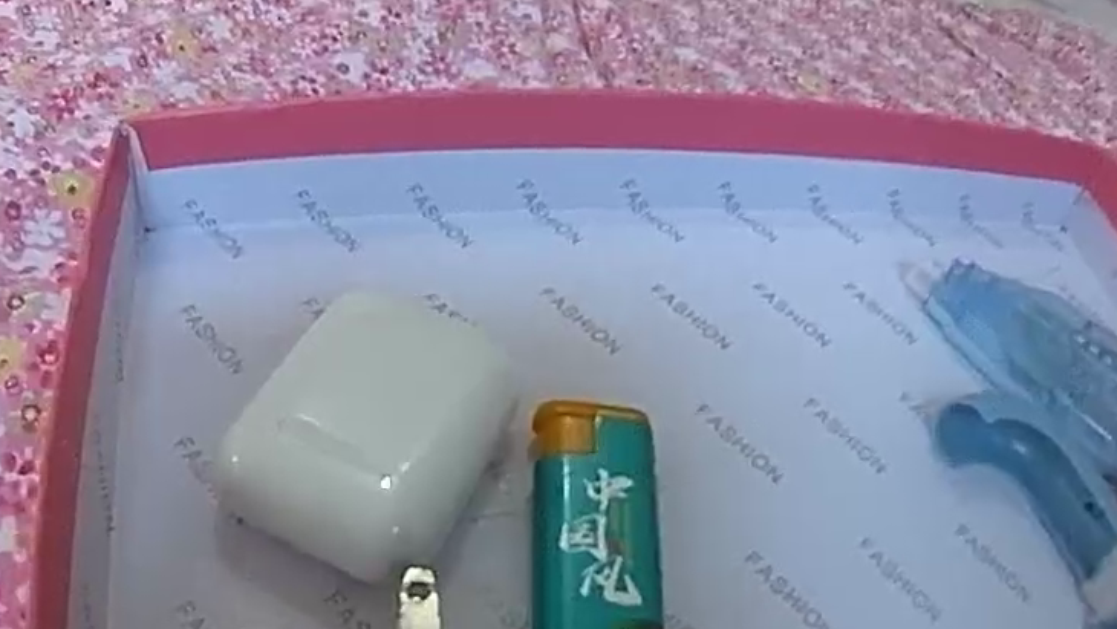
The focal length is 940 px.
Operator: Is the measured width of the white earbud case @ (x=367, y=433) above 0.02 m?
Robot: Yes.
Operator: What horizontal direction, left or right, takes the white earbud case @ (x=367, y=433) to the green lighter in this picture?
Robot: Right.
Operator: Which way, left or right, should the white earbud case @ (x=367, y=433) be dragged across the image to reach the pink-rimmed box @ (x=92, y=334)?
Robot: Left.
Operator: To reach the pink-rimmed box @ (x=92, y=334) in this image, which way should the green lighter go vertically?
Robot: Up.
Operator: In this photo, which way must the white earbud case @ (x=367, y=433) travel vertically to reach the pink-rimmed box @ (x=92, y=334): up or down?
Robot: Up.
